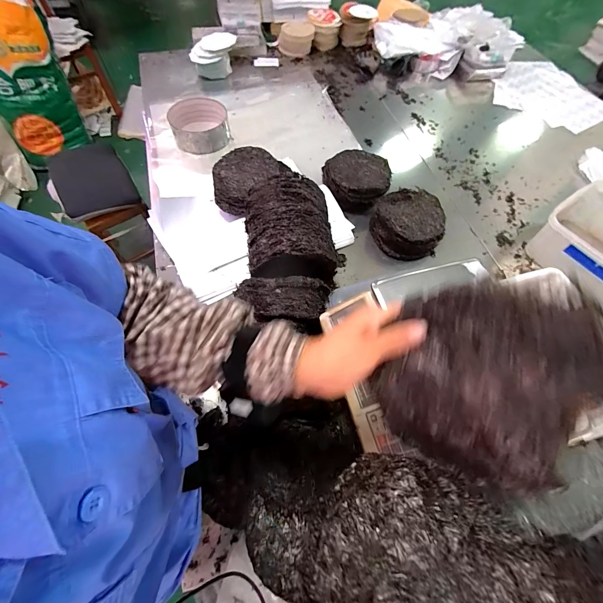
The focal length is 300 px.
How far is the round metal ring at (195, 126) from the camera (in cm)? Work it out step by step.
Endpoints: (167, 120), (228, 120)
Physical span ≈ 22.5 cm
Apparent span = 228 − 167 = 61 px
Depth = focal length × physical span ÷ apparent span = 300 × 22.5 ÷ 61 = 110.7 cm
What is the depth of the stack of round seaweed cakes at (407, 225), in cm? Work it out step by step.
Endpoints: (368, 224), (445, 224)
Physical span ≈ 23.6 cm
Apparent span = 445 − 368 = 77 px
Depth = focal length × physical span ÷ apparent span = 300 × 23.6 ÷ 77 = 91.9 cm
